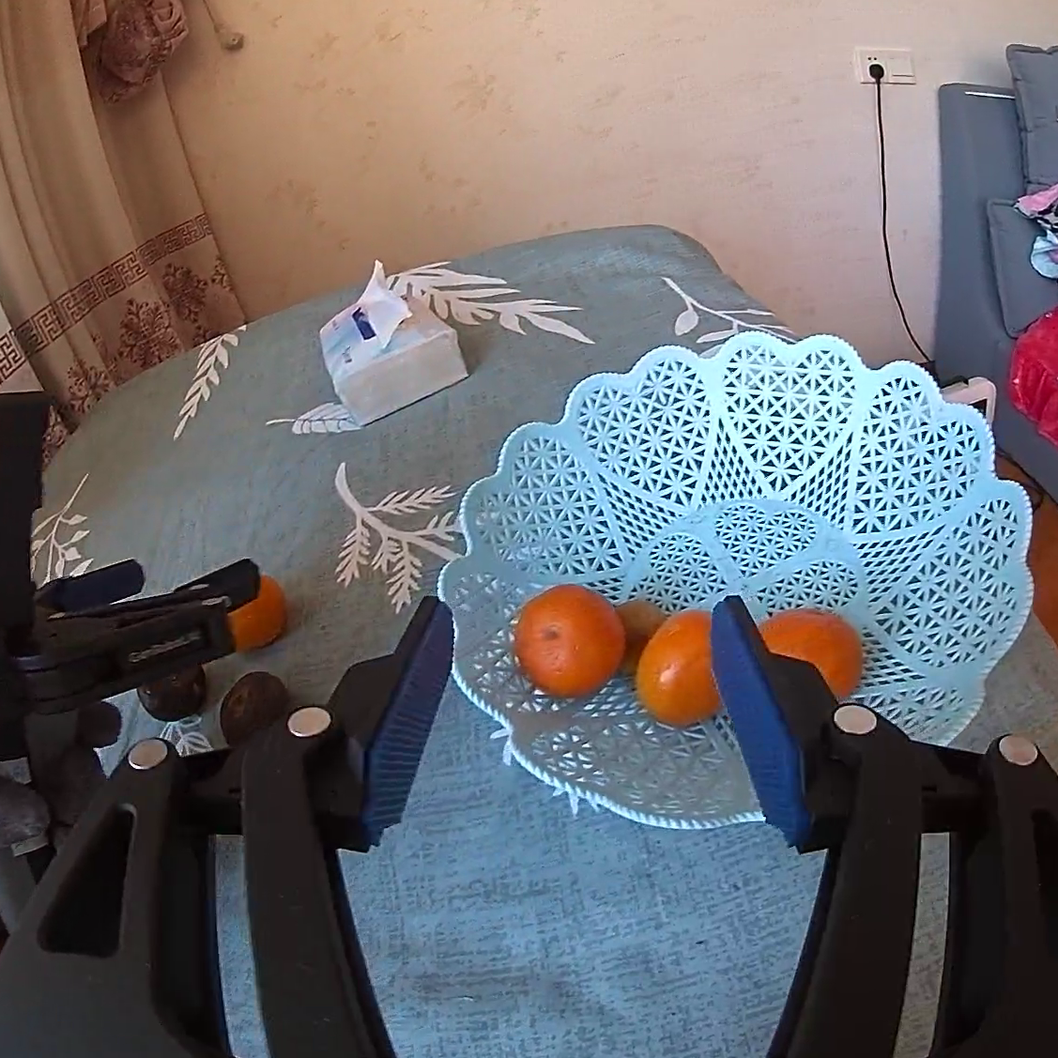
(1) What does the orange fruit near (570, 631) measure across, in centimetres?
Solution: 3.7 cm
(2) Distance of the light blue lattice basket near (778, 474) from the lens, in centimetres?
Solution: 26.2 cm
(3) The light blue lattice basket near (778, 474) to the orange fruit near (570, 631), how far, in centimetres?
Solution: 13.5 cm
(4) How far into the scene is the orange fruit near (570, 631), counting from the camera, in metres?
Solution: 0.184 m
